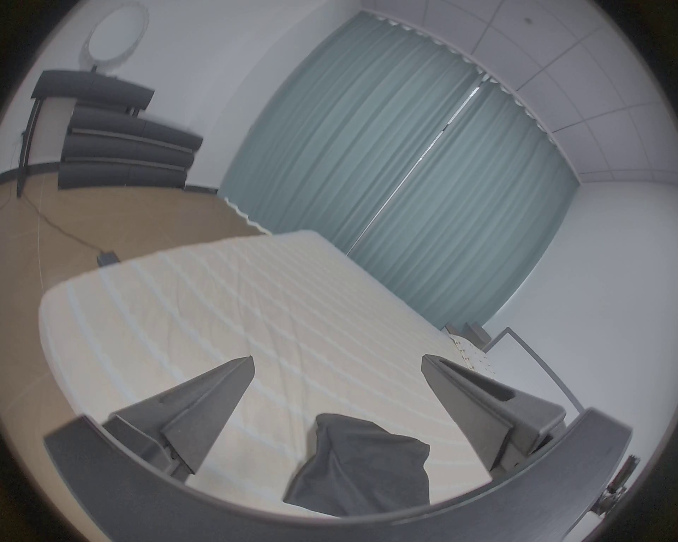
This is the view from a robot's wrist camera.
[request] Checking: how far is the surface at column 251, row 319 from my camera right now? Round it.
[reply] 0.4 m
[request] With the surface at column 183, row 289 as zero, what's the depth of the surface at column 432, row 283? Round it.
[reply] 1.4 m
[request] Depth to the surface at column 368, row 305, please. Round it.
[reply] 0.9 m
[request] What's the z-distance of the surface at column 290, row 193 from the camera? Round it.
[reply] 1.7 m
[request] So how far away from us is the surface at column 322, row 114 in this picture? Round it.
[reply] 1.4 m
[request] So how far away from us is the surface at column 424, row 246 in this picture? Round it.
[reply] 1.6 m
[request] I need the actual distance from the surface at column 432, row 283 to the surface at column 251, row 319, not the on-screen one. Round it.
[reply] 1.7 m
